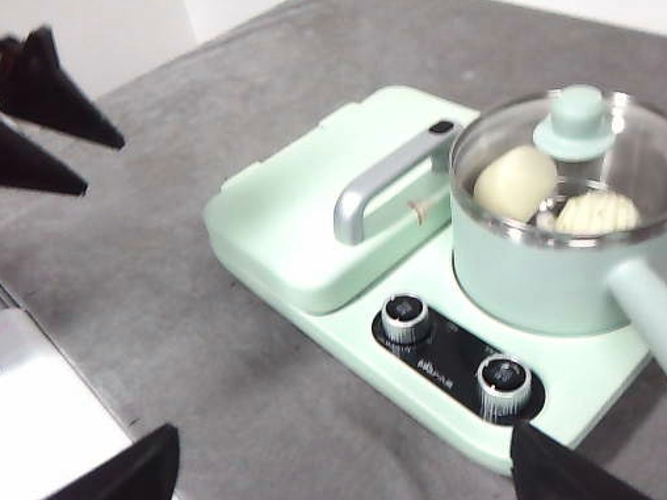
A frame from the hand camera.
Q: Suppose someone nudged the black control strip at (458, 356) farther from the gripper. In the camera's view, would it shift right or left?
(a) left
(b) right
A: (b) right
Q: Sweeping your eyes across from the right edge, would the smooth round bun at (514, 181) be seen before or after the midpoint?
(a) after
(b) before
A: (b) before
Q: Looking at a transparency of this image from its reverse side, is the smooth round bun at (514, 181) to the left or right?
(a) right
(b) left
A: (b) left
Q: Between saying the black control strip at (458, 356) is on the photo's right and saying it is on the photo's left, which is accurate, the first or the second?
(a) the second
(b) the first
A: (b) the first
